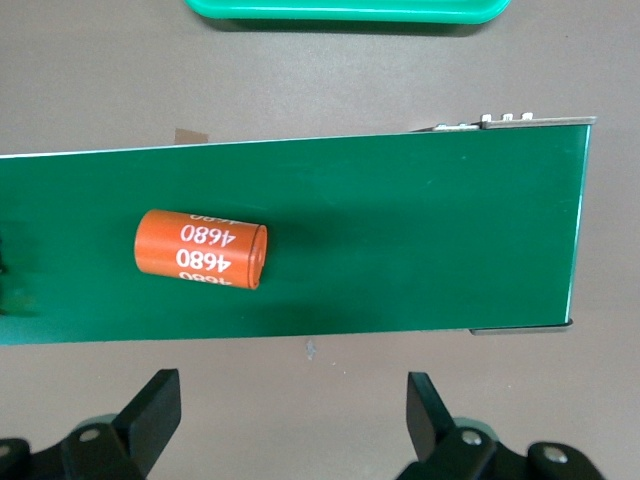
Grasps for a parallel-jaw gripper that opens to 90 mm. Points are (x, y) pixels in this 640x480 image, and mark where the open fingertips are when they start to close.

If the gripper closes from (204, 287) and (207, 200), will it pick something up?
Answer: Yes

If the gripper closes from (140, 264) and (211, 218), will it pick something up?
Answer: No

